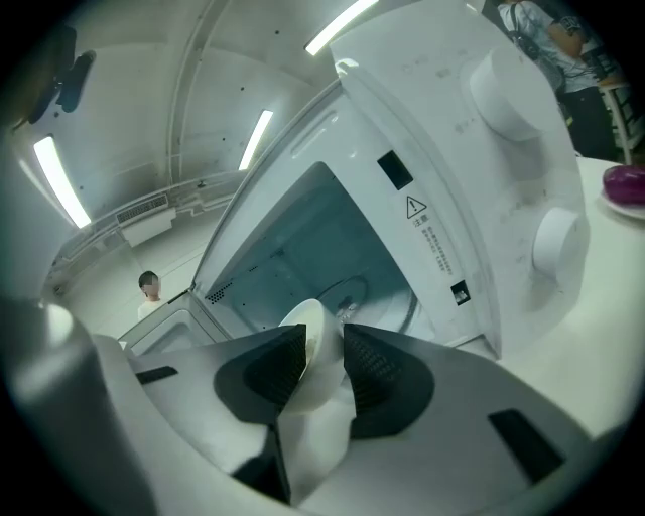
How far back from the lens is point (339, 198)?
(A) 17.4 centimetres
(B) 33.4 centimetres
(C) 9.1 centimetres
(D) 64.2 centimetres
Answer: (B) 33.4 centimetres
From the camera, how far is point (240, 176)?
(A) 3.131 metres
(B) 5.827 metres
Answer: (A) 3.131 metres
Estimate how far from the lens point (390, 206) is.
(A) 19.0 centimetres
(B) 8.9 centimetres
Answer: (B) 8.9 centimetres
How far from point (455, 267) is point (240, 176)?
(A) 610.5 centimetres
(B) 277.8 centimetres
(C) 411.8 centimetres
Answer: (C) 411.8 centimetres
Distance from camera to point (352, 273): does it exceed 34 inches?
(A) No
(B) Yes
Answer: (A) No
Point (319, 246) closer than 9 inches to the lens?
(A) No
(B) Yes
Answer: (A) No
